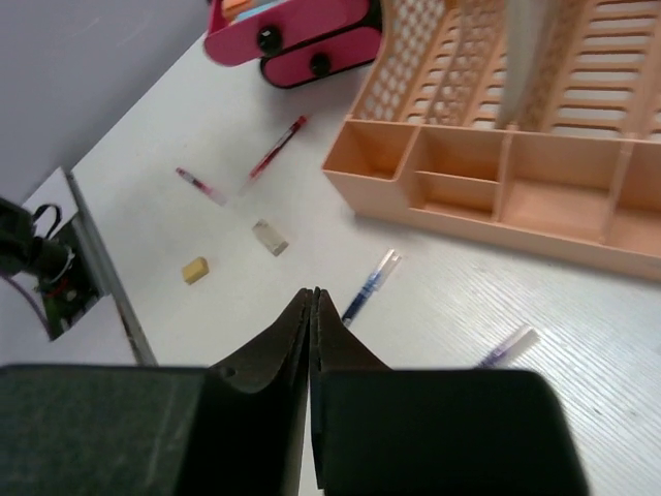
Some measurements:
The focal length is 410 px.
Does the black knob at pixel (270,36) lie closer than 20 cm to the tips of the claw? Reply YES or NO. NO
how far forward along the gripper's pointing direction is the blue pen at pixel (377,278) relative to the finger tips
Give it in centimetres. 16.3 cm.
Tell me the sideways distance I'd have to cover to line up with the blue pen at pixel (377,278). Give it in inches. Just about 2.1 in right.
